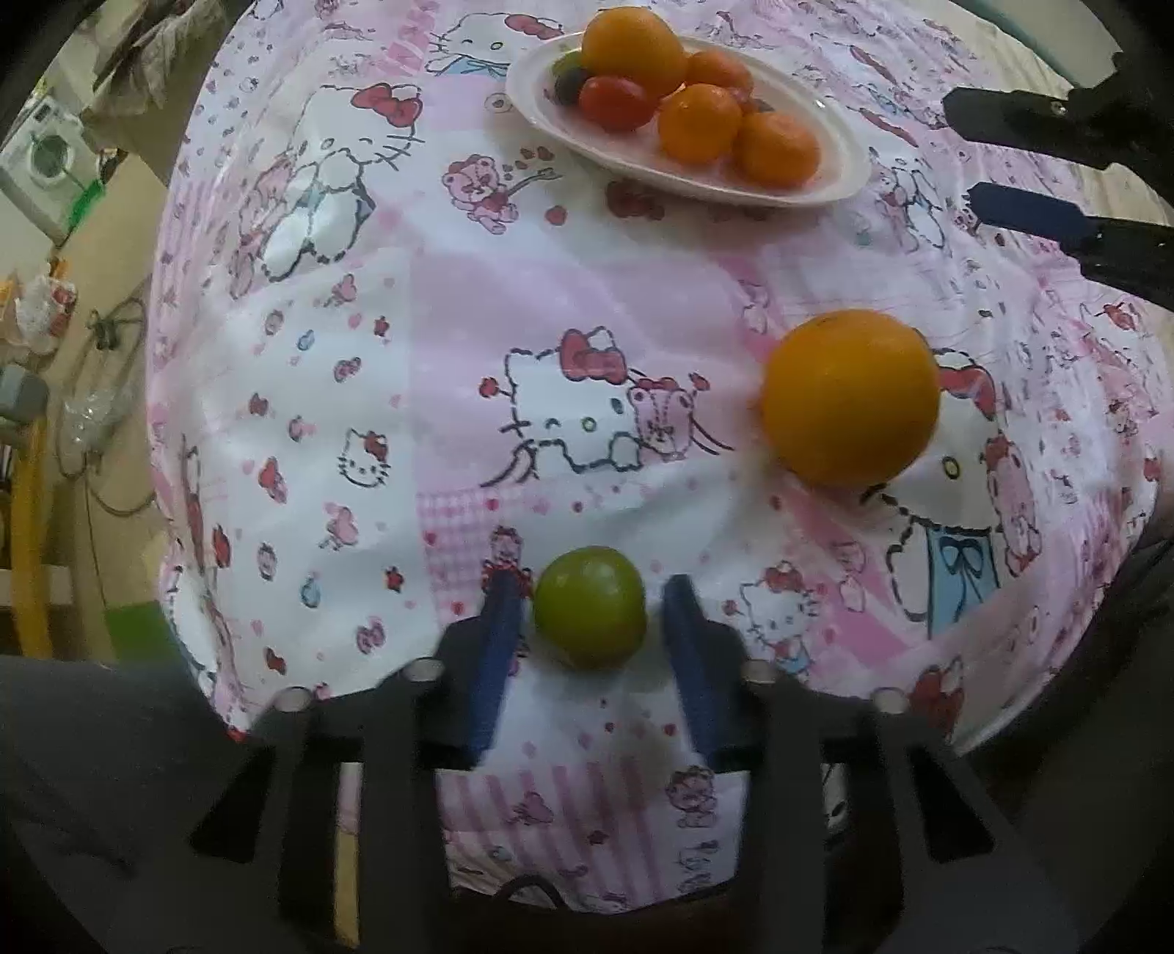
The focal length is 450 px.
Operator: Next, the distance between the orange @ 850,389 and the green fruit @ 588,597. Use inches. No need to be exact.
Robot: Straight-line distance, the orange @ 850,389 to the green fruit @ 588,597: 3 inches.
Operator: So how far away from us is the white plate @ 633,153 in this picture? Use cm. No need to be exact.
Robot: The camera sees the white plate @ 633,153 at a depth of 18 centimetres.
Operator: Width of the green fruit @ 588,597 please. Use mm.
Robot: A gripper closing on the green fruit @ 588,597 needs an opening of about 27 millimetres.
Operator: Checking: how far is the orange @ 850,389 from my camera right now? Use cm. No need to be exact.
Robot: The range from the camera to the orange @ 850,389 is 11 centimetres.
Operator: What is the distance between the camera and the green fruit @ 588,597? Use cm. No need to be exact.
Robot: The depth of the green fruit @ 588,597 is 11 centimetres.
